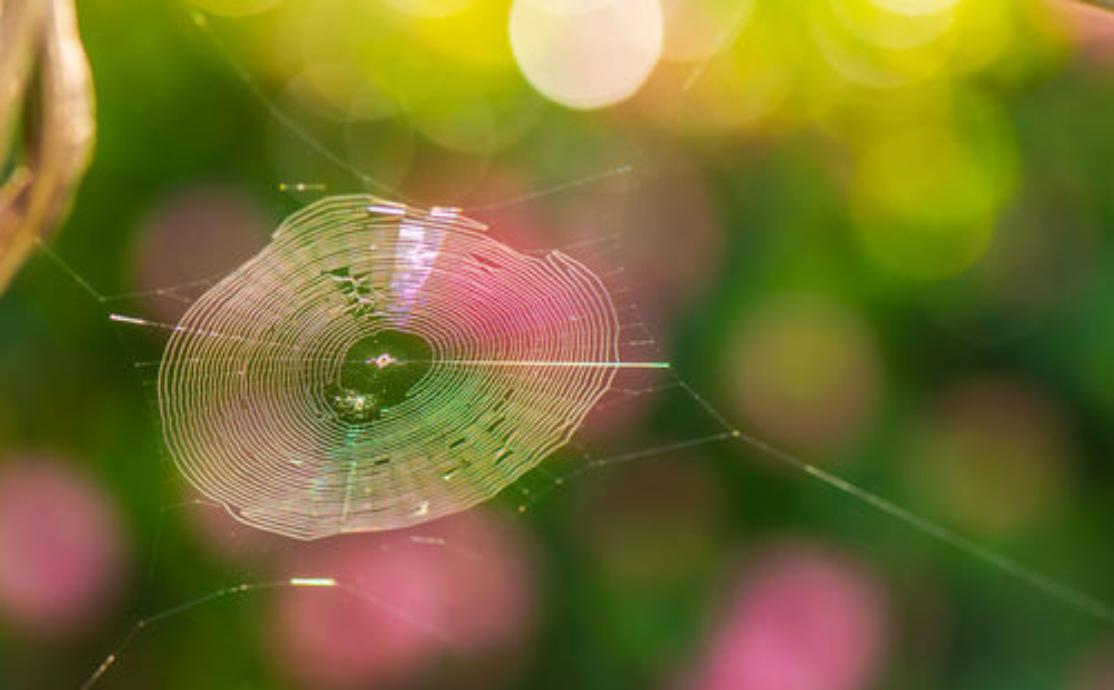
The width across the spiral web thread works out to 17.0 centimeters.
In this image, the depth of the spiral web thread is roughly 66.2 centimeters.
